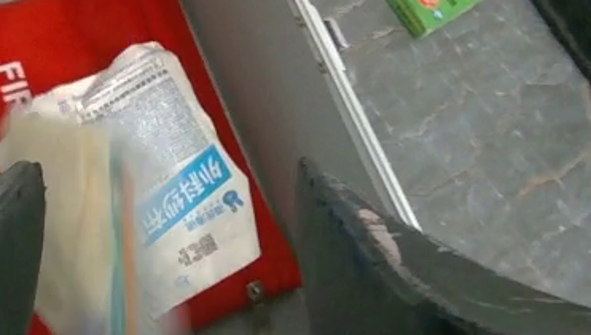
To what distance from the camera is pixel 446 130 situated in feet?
1.405

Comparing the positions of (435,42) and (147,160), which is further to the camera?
(435,42)

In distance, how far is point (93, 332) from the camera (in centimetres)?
24.2

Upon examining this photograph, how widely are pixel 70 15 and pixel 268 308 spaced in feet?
0.593

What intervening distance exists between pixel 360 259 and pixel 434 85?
1.135 ft

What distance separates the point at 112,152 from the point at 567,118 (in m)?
0.303

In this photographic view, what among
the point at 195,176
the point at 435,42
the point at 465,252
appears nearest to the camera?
the point at 195,176

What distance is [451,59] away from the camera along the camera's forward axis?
1.454 ft

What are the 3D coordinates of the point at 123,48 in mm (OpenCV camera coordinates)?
(-90, -62, 348)

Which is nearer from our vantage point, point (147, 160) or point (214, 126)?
point (147, 160)

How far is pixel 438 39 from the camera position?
17.52 inches

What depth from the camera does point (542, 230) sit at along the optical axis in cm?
43.3

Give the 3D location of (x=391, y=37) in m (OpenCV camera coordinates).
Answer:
(0.057, -0.080, 0.431)

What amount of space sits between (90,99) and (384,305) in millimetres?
249

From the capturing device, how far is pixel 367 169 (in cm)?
27.1

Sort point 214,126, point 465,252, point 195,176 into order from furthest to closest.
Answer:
1. point 465,252
2. point 214,126
3. point 195,176

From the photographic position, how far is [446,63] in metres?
0.441

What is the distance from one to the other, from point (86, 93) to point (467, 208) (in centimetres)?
22.8

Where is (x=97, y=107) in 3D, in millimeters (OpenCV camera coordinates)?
(-93, -28, 312)

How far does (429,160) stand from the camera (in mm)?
418

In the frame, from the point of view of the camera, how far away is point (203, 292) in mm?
334

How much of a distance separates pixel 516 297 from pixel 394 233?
0.025 metres
